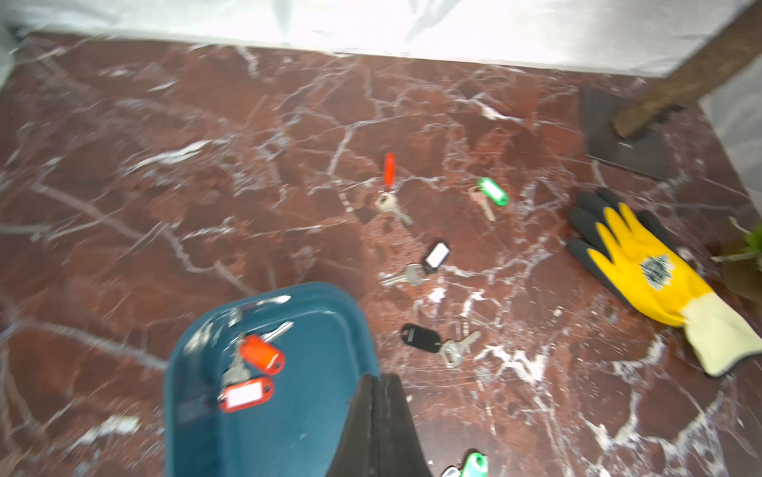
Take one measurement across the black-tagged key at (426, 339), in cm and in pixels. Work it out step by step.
True size ≈ 4.8 cm
Edges: (400, 331), (441, 344)
Apparent size = √((441 - 400)² + (344 - 331)²) = 43 px
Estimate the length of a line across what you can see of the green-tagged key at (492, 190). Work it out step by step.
True size ≈ 5.0 cm
Edges: (479, 178), (506, 203)
Apparent size = √((506 - 479)² + (203 - 178)²) = 37 px
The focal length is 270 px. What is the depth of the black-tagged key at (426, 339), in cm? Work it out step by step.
Distance from the camera = focal length × true size / apparent size = 270 × 4.8 / 43 = 30.1 cm
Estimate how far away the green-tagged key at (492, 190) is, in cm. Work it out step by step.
Distance from the camera = focal length × true size / apparent size = 270 × 5.0 / 37 = 36.5 cm
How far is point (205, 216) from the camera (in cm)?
32.1
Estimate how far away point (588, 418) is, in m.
0.303
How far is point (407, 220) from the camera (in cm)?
35.2
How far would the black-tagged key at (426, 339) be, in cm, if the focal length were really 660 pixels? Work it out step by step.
Distance from the camera = focal length × true size / apparent size = 660 × 4.8 / 43 = 73.7 cm
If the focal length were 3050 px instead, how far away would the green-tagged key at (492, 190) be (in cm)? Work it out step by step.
Distance from the camera = focal length × true size / apparent size = 3050 × 5.0 / 37 = 412.2 cm
